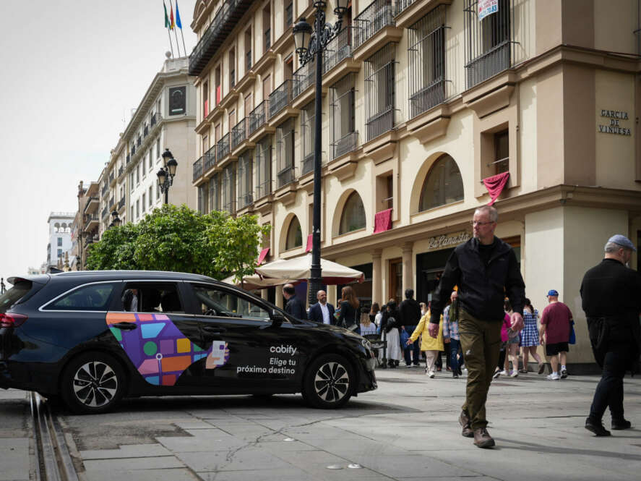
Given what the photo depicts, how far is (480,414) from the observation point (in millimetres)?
6905

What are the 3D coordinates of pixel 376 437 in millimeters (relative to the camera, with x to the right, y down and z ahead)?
(489, 1729, 7277)

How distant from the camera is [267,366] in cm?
961

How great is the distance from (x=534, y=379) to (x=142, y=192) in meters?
54.2

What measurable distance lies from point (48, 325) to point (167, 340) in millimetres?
1290

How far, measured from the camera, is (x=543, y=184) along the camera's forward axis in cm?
1772

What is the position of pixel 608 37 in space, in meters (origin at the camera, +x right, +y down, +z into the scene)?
(6.29, -4.43, 18.10)

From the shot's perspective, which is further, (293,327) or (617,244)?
(293,327)

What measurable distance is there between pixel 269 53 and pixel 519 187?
1970 cm

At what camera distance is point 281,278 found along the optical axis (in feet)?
62.7

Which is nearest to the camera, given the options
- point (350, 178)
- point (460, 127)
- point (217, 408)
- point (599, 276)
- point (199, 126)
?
point (599, 276)

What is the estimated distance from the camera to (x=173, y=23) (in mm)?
52877

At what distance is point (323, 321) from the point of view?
1641 cm

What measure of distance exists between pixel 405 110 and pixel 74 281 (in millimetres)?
16054

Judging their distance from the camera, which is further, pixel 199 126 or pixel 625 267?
pixel 199 126

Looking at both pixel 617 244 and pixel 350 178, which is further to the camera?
pixel 350 178

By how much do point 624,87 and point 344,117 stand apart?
11589 millimetres

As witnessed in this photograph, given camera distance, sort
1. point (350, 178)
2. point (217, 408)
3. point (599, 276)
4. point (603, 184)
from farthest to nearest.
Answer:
point (350, 178)
point (603, 184)
point (217, 408)
point (599, 276)

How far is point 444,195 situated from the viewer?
73.1 ft

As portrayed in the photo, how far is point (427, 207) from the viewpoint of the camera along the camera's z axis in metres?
23.2

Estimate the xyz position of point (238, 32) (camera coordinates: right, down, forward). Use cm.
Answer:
(-412, -1040, 4123)

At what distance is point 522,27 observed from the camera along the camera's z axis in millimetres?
18563

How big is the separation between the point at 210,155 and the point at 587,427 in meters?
38.7
